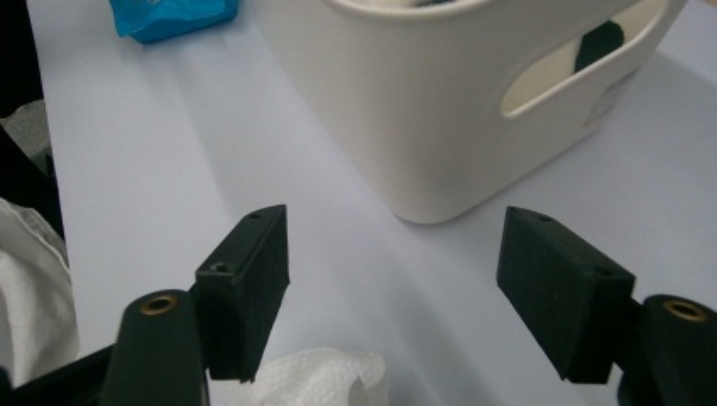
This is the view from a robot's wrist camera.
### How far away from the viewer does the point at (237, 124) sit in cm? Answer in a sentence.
It's 30.1 centimetres away.

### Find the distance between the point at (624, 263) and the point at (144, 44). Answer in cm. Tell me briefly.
Looks like 46.1 centimetres.

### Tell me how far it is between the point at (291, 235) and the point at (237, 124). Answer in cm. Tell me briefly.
About 12.0 centimetres, straight-line.

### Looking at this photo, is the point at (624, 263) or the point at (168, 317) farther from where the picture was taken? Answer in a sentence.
The point at (624, 263) is further.

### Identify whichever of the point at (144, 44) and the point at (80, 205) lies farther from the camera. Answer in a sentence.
It would be the point at (144, 44).

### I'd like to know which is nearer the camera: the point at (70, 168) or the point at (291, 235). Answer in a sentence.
It looks like the point at (291, 235) is nearer.

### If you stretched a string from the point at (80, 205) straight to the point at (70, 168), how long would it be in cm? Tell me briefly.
Roughly 4.7 centimetres.

